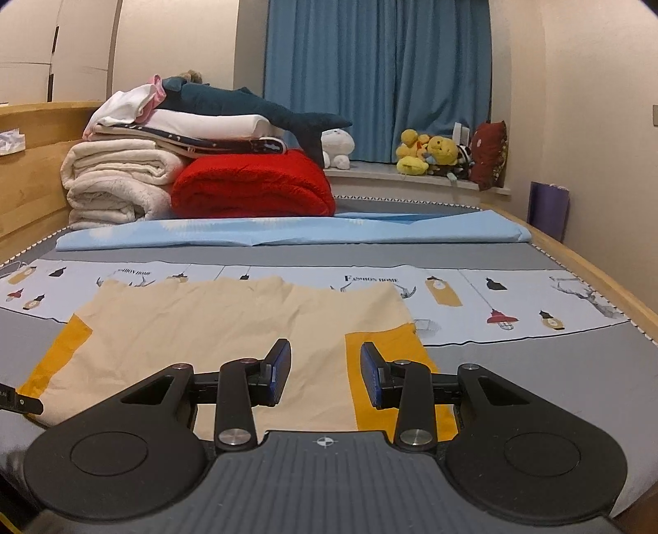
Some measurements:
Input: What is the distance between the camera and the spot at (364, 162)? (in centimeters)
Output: The camera is 196.4 cm from the spot at (364, 162).
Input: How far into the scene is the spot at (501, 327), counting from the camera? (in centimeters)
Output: Depth: 53.2 cm.
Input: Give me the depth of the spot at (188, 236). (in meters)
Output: Estimated at 0.917 m.
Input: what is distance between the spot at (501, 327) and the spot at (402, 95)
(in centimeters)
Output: Close to 196.4 cm.
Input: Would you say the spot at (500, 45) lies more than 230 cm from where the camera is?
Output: no
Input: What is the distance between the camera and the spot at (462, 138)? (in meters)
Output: Depth: 1.753 m.
